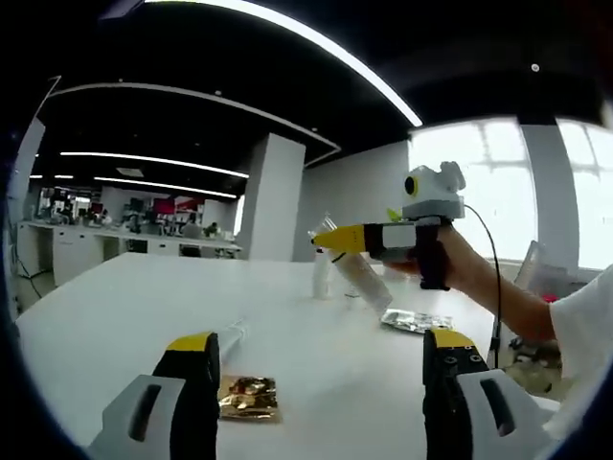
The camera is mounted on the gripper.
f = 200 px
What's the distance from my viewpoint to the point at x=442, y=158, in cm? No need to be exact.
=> 207 cm.
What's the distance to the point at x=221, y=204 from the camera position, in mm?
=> 4796 mm.
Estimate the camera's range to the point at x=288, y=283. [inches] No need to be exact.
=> 26 in.
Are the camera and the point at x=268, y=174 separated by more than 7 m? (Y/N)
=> N.
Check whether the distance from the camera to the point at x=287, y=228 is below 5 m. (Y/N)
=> Y.
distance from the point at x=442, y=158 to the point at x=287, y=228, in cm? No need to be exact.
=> 247 cm.
